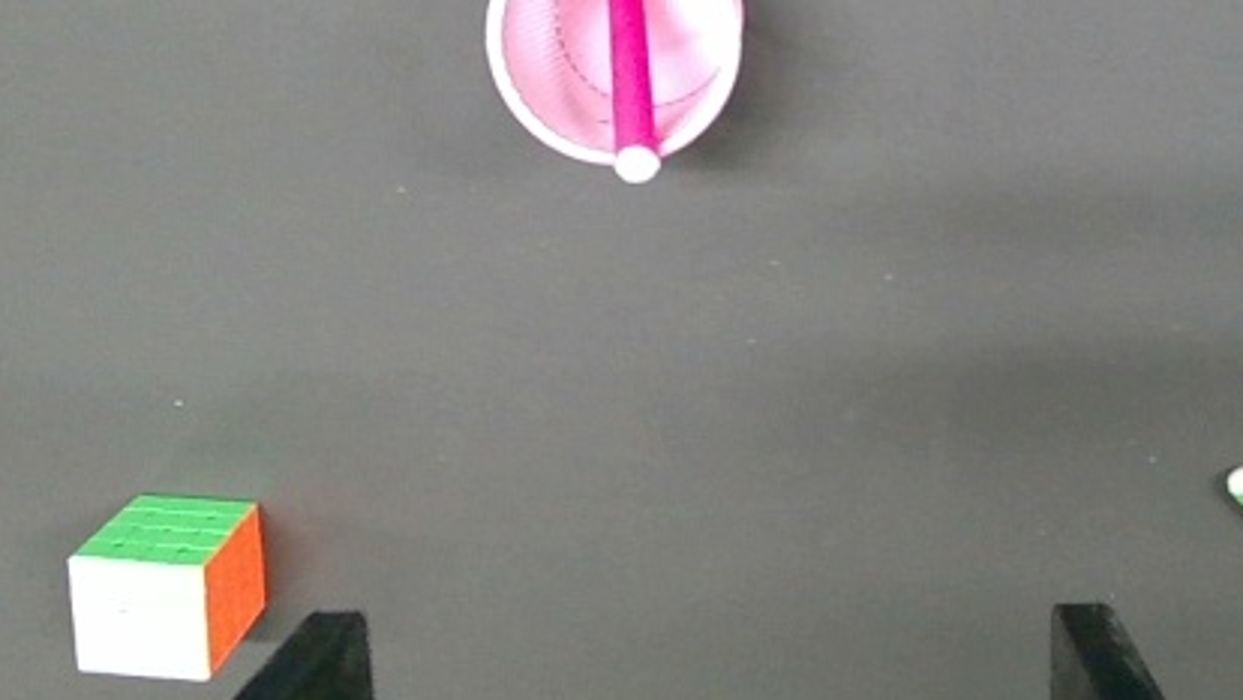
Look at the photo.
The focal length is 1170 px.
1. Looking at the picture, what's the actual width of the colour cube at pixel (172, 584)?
8.7 cm wide.
